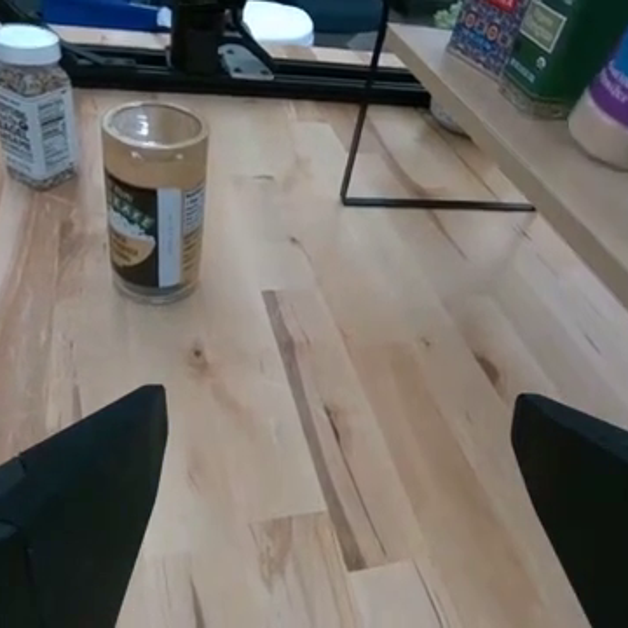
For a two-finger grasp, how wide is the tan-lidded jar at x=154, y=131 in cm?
5.5 centimetres

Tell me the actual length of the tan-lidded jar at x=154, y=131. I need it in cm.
12.1 centimetres

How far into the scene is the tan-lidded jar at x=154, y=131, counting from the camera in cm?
32.3 centimetres

